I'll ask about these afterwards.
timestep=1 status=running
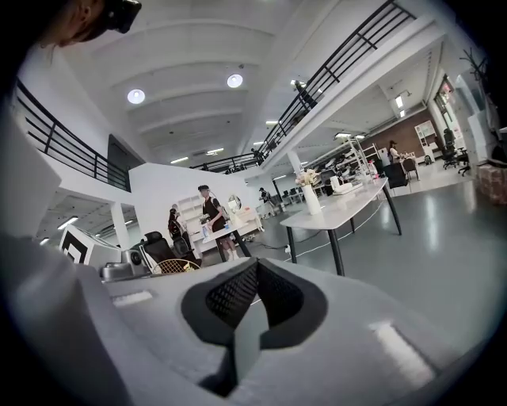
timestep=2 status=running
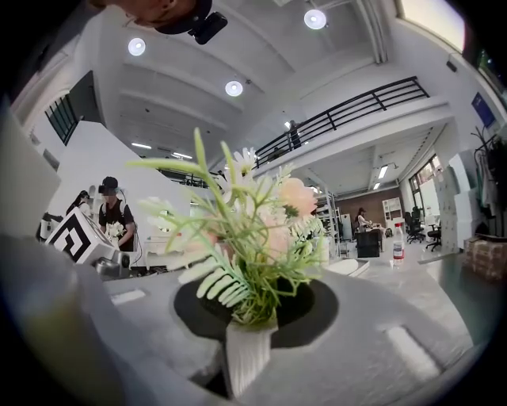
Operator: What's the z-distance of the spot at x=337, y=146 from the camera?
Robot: 2.19 meters
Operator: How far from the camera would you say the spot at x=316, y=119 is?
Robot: 2.74 meters
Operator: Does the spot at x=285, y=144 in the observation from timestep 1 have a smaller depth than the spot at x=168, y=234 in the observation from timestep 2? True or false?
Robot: false
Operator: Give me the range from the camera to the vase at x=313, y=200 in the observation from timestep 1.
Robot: 0.90 meters
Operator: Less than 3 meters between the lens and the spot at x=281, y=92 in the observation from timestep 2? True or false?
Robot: false
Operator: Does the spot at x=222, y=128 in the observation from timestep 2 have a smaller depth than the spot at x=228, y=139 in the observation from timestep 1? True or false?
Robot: true
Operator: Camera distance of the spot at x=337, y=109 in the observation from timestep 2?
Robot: 2.31 meters
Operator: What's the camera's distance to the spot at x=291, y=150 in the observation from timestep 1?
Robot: 4.36 meters
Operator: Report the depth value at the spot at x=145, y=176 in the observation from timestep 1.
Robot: 3.18 meters
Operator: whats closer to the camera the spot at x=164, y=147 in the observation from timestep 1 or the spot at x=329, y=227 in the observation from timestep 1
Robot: the spot at x=329, y=227 in the observation from timestep 1
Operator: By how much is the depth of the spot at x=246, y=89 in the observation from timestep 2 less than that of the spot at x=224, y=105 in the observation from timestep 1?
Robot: 1.29 meters
